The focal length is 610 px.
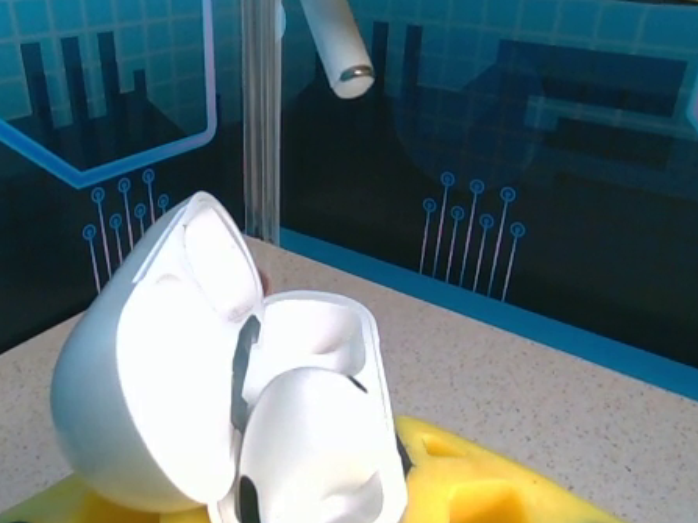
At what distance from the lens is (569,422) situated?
570mm

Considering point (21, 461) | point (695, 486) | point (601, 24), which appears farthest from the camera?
point (601, 24)

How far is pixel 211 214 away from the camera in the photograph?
0.295 feet

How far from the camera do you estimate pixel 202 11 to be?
0.699 metres

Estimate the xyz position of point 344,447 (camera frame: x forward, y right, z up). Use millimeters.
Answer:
(61, -1, -18)

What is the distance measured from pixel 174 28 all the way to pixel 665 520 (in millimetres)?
662

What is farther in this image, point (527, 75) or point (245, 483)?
point (527, 75)

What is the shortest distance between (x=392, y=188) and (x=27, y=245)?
0.432 m

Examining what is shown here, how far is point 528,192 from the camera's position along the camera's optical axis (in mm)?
688

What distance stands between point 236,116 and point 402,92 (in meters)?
0.230

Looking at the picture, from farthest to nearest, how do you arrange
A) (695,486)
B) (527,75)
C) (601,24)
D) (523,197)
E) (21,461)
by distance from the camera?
(523,197) > (527,75) > (601,24) > (695,486) > (21,461)

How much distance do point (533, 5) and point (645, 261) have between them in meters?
0.284

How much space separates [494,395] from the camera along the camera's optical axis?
595 millimetres

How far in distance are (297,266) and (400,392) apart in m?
0.259

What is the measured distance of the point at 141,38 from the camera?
0.637m

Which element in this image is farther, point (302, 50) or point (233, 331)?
point (302, 50)

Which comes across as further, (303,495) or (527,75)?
(527,75)

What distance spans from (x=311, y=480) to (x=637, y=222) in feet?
2.140

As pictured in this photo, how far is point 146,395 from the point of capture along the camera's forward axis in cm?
5.2

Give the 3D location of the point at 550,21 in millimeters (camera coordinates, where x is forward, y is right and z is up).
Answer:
(606, 198, 237)

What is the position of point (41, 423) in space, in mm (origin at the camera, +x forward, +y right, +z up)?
(518, -271, -144)

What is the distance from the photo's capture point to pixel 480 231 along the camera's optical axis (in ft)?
2.420

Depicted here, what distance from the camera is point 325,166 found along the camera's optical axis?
82.2 cm
